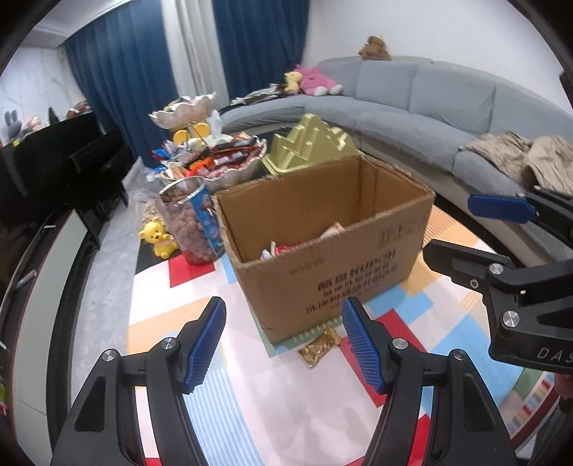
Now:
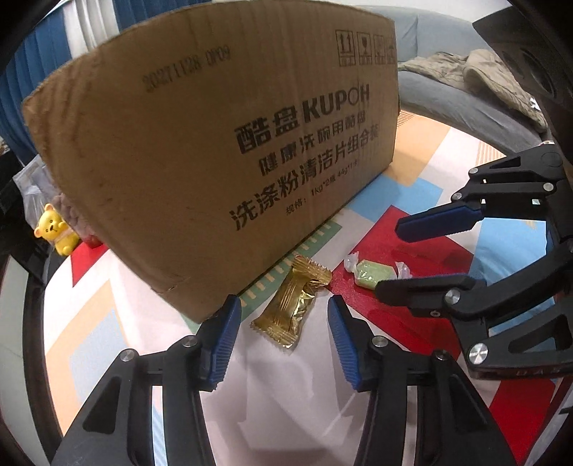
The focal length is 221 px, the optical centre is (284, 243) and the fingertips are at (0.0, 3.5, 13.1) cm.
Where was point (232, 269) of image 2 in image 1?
[296, 325]
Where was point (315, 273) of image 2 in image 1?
[334, 336]
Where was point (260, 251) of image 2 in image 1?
[312, 319]
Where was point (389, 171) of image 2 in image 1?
[404, 282]
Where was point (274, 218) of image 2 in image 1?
[324, 309]
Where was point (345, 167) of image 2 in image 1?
[368, 288]
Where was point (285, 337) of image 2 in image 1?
[310, 361]
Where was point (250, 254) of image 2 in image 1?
[307, 320]
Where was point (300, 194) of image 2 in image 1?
[339, 301]
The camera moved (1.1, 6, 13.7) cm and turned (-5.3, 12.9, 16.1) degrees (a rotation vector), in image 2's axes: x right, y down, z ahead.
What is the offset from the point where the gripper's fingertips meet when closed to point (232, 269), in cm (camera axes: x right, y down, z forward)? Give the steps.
In image 1: (296, 325)
Lens distortion: too large to triangulate
Estimated depth: about 11.8 cm
Right of the camera = (x - centre x) * depth / focal length = (232 - 284) * 11.8 / 221 = -2.8 cm
Down from the camera = (y - centre y) * depth / focal length = (269 - 243) * 11.8 / 221 = 1.4 cm
From the fingertips = (right, down, depth) - fingertips = (-2.8, 1.4, 11.8) - (0.0, 3.5, 13.1) = (-2.8, -2.1, -1.3) cm
Is that point where the fingertips would close? no
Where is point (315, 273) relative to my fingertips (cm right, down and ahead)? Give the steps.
In image 1: (334, 336)
Lens distortion: too large to triangulate
Estimated depth: about 13.2 cm
Right of the camera = (x - centre x) * depth / focal length = (315 - 284) * 13.2 / 221 = 1.9 cm
Down from the camera = (y - centre y) * depth / focal length = (273 - 243) * 13.2 / 221 = 1.8 cm
From the fingertips = (right, down, depth) - fingertips = (1.9, 1.8, 13.2) - (0.0, 3.5, 13.1) = (1.9, -1.7, 0.1) cm
Is that point where the fingertips would close? maybe
